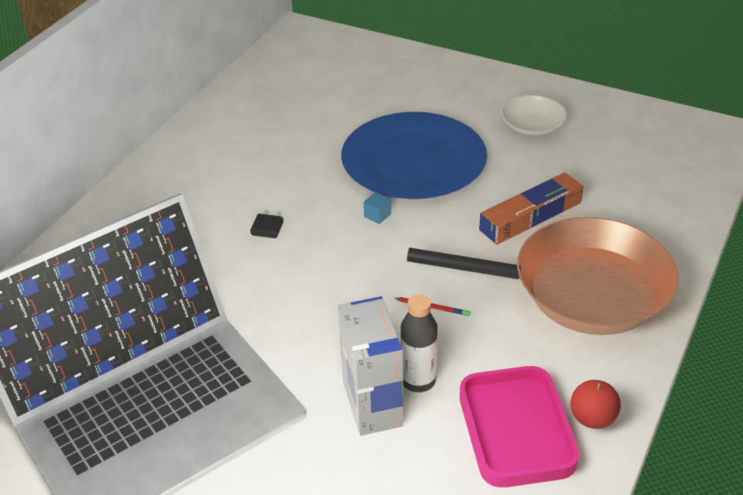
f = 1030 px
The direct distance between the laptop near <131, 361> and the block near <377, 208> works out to 0.47 m.
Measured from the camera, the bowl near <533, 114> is 1.93 m away.
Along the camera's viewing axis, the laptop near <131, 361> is 1.47 m out.
